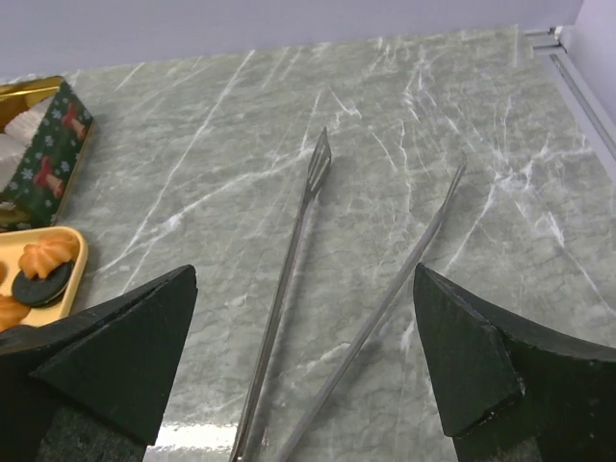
Question: Is the black cookie at pixel (41, 283) at less than 10 cm from the camera? Reply YES or NO.
Answer: NO

Question: Is the spot at (16, 220) at less than 20 cm from the camera? Reply YES or NO.
Answer: NO

Question: Is the spot at (229, 110) at less than 29 cm from the camera? Reply YES or NO.
Answer: NO

